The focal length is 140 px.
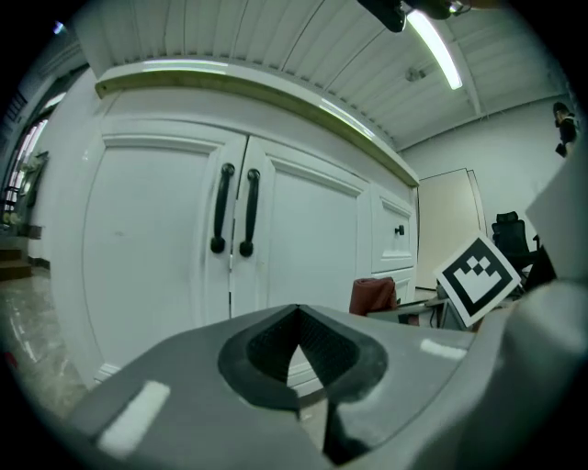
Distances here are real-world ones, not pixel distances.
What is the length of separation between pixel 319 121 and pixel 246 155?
0.188m

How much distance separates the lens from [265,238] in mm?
194

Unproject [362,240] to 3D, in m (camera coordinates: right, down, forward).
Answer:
(0.147, 0.012, 0.285)

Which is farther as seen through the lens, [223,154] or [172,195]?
[223,154]

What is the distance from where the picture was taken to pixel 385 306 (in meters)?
0.164

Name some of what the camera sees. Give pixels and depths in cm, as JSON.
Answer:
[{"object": "door handles", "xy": [221, 207], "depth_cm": 15.0}, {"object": "cloth", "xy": [373, 296], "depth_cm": 16.9}]

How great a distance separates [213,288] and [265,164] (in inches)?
7.64

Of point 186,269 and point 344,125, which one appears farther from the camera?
point 344,125

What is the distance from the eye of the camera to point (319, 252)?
0.235m

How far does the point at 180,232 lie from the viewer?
14.8 cm

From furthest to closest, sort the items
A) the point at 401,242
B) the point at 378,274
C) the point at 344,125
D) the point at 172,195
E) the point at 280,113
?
the point at 401,242 > the point at 378,274 > the point at 344,125 > the point at 280,113 > the point at 172,195

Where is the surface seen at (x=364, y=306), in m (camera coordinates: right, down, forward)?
(0.098, 0.101, 0.173)

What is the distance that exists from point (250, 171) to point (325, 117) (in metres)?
0.211

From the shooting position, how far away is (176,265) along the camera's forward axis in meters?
0.142

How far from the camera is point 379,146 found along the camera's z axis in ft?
1.000

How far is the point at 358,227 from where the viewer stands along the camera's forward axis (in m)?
0.283

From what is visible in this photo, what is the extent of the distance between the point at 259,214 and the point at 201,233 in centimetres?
8.2

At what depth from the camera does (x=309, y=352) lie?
0.087 m
